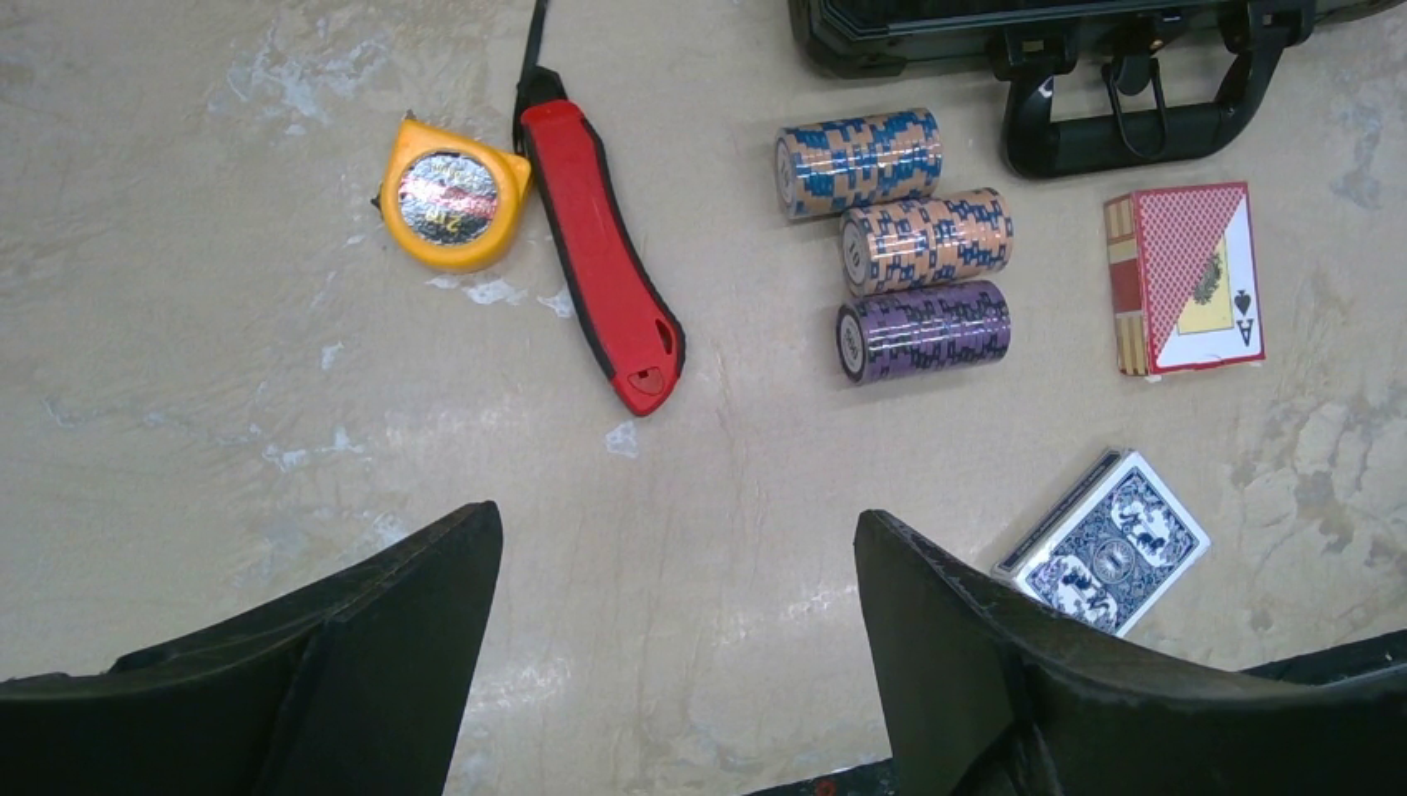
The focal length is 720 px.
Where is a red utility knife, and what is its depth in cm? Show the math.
Pixel: (632, 330)
Endpoints: (524, 70), (662, 402)
Size in pixels = sqrt((662 - 524)**2 + (402 - 70)**2) = 360 px
Actual size ~ 16.1 cm
Depth = focal length * actual size / size in pixels = 720 * 16.1 / 360 = 32.2 cm
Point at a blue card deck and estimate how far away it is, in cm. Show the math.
Pixel: (1115, 543)
Endpoints: (1056, 505), (1155, 601)
Size in pixels = sqrt((1155 - 1056)**2 + (601 - 505)**2) = 138 px
Actual size ~ 6.8 cm
Depth = focal length * actual size / size in pixels = 720 * 6.8 / 138 = 35.5 cm
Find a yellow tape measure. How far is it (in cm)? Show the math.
Pixel: (457, 183)
Endpoints: (385, 177), (515, 226)
Size in pixels = sqrt((515 - 385)**2 + (226 - 177)**2) = 139 px
Actual size ~ 5.6 cm
Depth = focal length * actual size / size in pixels = 720 * 5.6 / 139 = 29.0 cm
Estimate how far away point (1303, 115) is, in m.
0.380
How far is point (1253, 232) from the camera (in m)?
0.377
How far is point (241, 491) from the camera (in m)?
0.308
